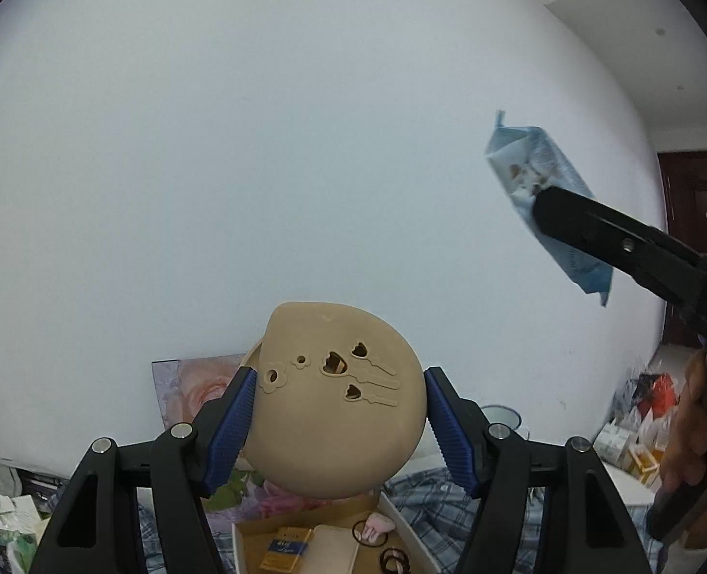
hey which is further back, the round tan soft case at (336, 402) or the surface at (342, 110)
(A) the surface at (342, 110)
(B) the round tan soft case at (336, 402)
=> A
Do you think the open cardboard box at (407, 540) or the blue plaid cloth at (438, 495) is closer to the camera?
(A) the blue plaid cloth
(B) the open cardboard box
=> B
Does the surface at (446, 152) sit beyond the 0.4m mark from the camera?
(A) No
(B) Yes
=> B
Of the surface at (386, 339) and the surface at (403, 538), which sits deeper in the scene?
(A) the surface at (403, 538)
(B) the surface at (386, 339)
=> A
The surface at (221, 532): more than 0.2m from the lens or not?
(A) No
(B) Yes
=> B
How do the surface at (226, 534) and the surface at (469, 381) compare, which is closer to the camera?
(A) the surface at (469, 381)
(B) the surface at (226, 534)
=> B
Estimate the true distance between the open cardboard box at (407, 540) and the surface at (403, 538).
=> 0.009m.
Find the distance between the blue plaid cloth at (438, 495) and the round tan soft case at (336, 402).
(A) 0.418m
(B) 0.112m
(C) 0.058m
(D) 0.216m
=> A
